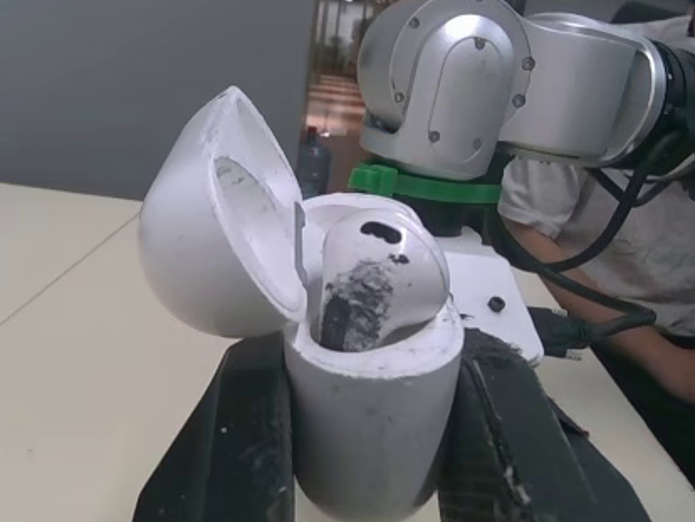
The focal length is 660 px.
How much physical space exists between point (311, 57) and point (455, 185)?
54.8 centimetres

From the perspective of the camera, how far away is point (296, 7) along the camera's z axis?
0.764 meters

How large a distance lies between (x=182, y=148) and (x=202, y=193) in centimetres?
1.2

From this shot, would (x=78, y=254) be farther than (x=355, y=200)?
Yes

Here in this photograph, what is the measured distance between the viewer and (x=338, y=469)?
0.074 m

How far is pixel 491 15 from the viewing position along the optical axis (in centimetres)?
26.0

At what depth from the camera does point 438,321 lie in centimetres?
7.5

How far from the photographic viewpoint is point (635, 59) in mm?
293

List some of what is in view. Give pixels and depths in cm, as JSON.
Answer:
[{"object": "earbud case", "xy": [376, 432], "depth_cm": 7.1}]

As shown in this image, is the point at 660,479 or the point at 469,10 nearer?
the point at 469,10

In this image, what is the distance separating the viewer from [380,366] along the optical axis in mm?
69

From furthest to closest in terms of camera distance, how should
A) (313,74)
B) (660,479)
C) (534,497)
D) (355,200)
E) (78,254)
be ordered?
(313,74)
(78,254)
(660,479)
(355,200)
(534,497)

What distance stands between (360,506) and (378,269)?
27 mm

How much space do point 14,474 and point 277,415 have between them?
0.840ft

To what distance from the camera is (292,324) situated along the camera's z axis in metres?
0.073

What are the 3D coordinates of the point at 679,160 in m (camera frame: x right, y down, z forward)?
(0.152, -0.046, 0.317)

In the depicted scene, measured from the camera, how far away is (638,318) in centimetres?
38.1

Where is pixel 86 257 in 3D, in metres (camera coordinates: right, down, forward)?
(-0.209, -0.003, 0.521)
